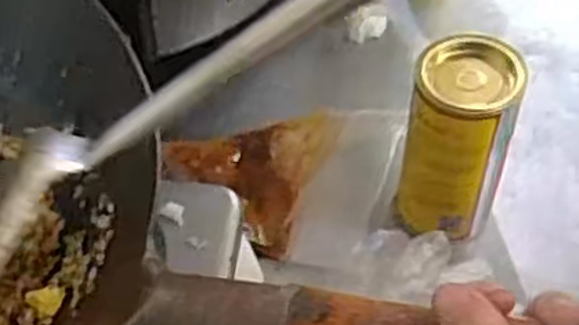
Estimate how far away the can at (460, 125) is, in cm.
64.1
